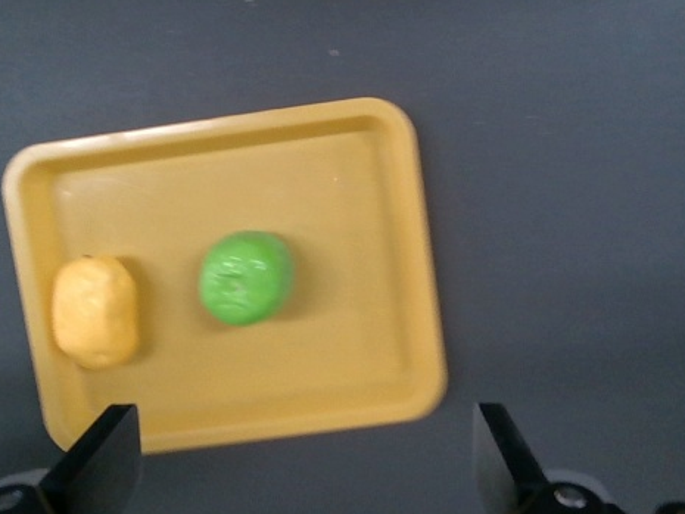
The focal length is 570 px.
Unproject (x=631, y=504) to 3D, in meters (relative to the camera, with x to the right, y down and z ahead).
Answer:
(0.255, 0.218, 0.517)

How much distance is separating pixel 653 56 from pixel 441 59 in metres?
0.177

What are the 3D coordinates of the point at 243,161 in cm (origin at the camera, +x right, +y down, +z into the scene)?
(-8.3, -8.1, 47.5)

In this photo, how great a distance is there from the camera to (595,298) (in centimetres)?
49.3

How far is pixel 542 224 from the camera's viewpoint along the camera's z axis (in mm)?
484

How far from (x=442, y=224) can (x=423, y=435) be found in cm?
18.5

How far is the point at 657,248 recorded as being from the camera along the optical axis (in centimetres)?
48.8

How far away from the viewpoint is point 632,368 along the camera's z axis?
1.644 feet

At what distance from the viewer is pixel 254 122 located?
448mm

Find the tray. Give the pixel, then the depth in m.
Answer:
(361, 162), 0.475 m

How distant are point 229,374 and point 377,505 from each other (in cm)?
17.6

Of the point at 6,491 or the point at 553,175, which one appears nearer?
the point at 6,491

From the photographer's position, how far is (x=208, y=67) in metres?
0.465

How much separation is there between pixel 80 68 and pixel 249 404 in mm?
320

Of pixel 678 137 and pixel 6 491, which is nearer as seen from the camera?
pixel 6 491

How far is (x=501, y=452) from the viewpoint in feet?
0.412

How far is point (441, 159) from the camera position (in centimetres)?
47.6
